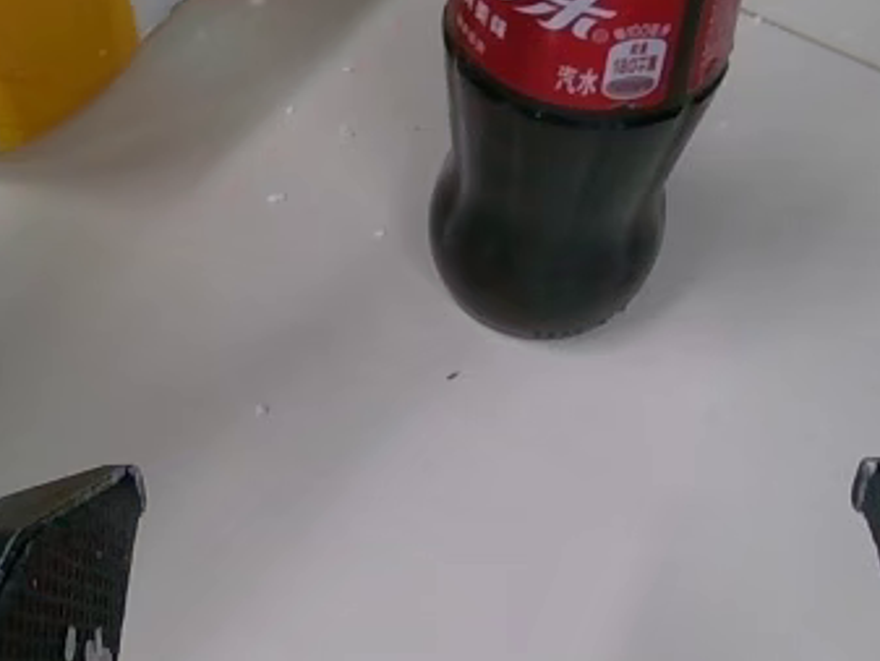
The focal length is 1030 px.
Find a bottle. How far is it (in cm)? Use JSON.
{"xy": [596, 1], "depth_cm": 17.1}
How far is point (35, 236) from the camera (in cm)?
27.9
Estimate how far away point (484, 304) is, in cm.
25.4
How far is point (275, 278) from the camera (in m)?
0.27
